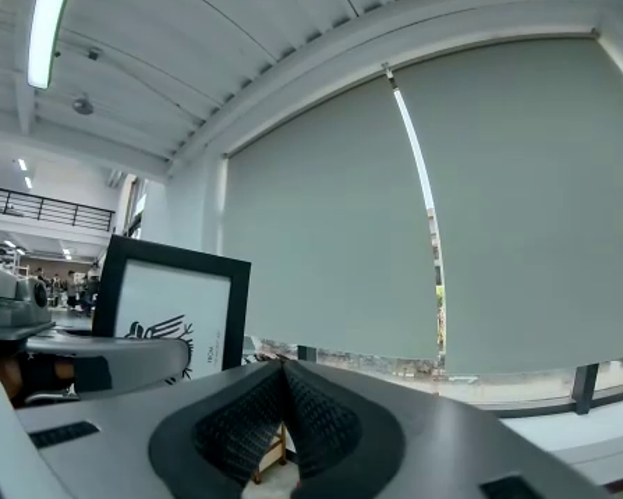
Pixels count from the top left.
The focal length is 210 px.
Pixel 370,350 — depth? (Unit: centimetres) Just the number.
112.8
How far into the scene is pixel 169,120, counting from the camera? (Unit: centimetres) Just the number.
178.2
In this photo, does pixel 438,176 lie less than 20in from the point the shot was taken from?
No.
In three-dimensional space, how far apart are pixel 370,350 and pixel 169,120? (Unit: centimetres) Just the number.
281.6
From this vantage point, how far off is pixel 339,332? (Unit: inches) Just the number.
48.8
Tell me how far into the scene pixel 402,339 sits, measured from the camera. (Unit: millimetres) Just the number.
1052
